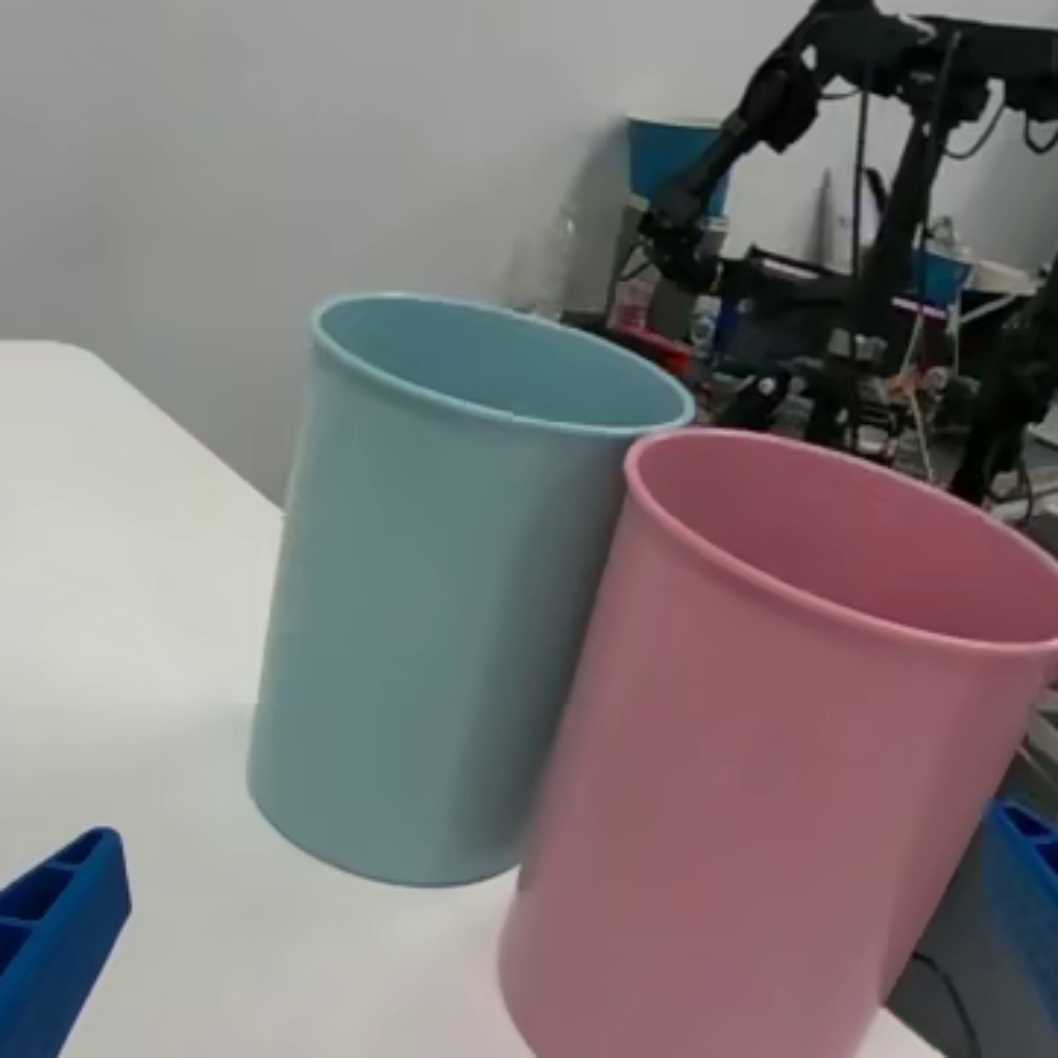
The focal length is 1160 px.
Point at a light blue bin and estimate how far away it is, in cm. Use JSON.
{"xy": [449, 520], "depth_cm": 42.9}
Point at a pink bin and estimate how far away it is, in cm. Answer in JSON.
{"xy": [778, 728], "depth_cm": 34.6}
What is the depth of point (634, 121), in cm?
202.1
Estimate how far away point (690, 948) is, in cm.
38.3
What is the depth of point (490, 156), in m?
1.905
